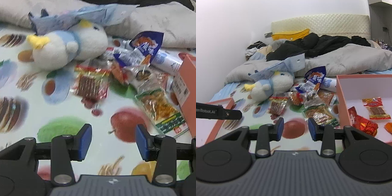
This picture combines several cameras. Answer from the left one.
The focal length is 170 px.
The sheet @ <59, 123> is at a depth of 34.8 centimeters.
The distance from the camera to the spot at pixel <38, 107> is 36.6 centimeters.
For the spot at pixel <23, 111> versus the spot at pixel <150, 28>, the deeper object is the spot at pixel <150, 28>.
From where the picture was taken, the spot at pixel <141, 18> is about 62.4 centimeters away.
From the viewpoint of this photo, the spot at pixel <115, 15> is 48.1 centimeters away.
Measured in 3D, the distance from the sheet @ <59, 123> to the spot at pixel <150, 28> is 51.2 centimeters.
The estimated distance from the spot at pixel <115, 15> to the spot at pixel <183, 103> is 32.7 centimeters.
